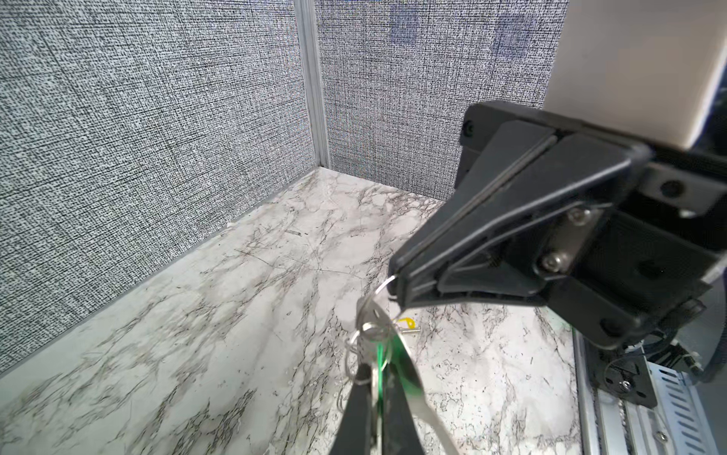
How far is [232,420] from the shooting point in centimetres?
31.3

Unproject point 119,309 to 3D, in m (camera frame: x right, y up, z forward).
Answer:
(-0.432, -0.119, 0.429)

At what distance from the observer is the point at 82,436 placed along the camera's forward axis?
301 mm

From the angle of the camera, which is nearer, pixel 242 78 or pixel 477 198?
pixel 477 198

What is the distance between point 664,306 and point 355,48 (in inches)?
29.57

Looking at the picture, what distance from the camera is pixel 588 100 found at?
0.107 m

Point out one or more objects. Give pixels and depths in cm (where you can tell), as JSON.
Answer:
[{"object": "silver key", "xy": [370, 321]}, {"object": "thin wire ring", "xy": [379, 287]}, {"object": "yellow tag", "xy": [409, 322], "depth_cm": 41.4}]

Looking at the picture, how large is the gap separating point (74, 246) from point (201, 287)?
19.3 centimetres

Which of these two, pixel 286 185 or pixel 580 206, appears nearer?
pixel 580 206

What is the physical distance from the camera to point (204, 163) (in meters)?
0.559

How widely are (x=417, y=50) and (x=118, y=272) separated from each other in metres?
0.749

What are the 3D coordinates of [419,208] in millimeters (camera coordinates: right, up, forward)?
(118, 61, 659)

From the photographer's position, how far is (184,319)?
0.417 m

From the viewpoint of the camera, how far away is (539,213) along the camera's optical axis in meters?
0.082

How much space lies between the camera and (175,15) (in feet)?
1.460

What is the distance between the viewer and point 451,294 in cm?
9.2

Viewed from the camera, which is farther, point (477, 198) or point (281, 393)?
point (281, 393)

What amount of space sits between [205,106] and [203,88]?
0.030 metres
